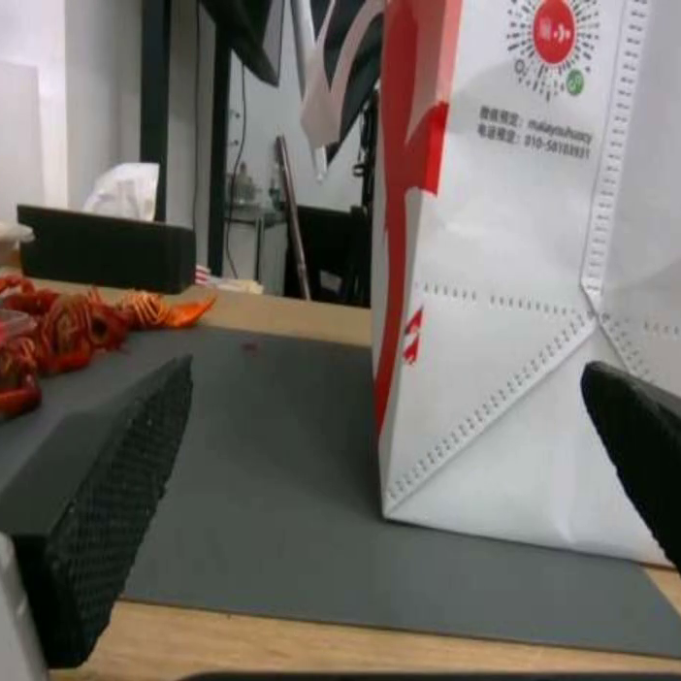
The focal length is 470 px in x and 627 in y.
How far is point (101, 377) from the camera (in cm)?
39.0
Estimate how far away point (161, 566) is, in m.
0.203
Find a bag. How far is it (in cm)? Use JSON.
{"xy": [509, 292], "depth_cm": 23.2}
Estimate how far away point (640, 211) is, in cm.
22.6
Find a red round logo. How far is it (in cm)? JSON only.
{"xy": [556, 30], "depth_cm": 21.4}
